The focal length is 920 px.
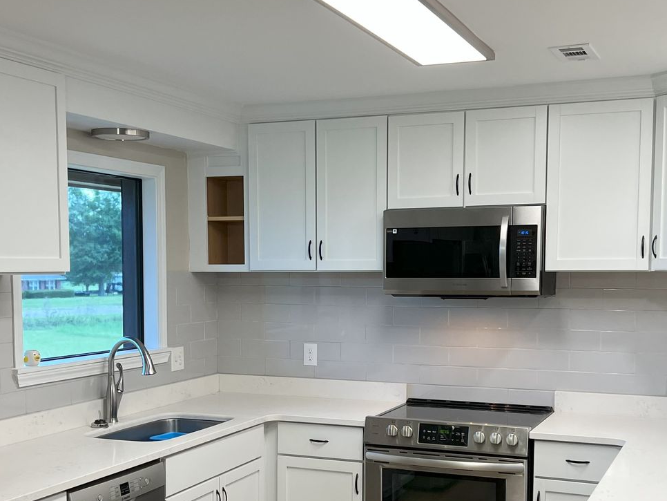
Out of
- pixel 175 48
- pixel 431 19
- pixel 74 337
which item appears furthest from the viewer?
pixel 74 337

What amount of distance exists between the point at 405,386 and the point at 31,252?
2.16m

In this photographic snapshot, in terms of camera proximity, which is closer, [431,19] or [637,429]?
[431,19]

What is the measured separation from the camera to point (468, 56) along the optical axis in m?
3.38

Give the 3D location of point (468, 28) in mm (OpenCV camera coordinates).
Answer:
(444, -723, 3137)

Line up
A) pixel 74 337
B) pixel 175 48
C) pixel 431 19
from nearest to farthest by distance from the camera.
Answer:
1. pixel 431 19
2. pixel 175 48
3. pixel 74 337

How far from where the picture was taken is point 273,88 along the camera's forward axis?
425 cm

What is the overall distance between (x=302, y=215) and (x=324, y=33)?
153 cm

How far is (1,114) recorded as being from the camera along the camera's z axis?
3.19 m

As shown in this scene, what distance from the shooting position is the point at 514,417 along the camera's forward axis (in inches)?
168

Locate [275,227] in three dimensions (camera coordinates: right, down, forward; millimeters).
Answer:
(-297, -110, 4715)

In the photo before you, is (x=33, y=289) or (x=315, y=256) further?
(x=315, y=256)

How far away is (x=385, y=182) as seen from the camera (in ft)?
14.7

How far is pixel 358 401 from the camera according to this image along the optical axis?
477 centimetres

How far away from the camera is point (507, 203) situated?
4.30 metres

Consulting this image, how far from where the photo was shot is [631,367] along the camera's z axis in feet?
14.2

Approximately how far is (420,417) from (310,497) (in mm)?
649

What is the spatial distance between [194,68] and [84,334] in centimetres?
132

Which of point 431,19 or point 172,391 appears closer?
point 431,19

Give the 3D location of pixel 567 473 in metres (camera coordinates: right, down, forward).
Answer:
(0.99, 0.94, 3.85)

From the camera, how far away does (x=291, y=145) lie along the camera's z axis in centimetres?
468

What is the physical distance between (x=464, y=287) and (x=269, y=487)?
4.37ft

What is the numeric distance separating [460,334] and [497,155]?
3.05ft
